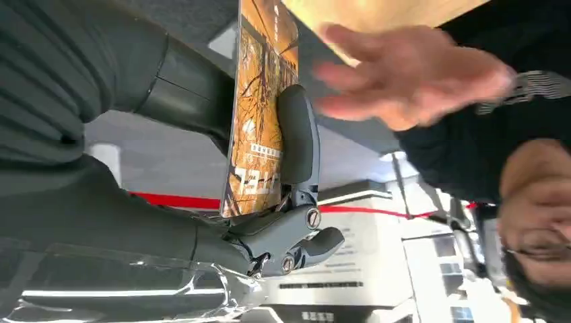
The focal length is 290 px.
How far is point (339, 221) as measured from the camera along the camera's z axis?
5387 mm

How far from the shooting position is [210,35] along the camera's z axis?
1.53 m

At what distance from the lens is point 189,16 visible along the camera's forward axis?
1392mm

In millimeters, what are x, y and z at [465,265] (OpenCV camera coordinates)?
(1036, 588, 1665)

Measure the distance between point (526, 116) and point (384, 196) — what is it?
196.39 inches

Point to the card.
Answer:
[259, 114]

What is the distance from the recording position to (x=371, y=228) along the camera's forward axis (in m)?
5.05

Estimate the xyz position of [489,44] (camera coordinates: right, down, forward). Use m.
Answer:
(0.488, -0.287, 0.690)

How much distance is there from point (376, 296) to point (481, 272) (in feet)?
11.93

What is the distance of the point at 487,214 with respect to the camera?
140.4 cm

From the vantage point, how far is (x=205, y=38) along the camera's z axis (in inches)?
60.73

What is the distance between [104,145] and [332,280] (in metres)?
4.29

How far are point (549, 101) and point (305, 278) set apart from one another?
17.585 ft

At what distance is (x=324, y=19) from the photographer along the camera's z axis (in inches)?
18.55

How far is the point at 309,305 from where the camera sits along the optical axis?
5324 mm

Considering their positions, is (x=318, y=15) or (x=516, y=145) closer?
(x=318, y=15)

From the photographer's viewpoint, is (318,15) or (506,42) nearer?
(318,15)
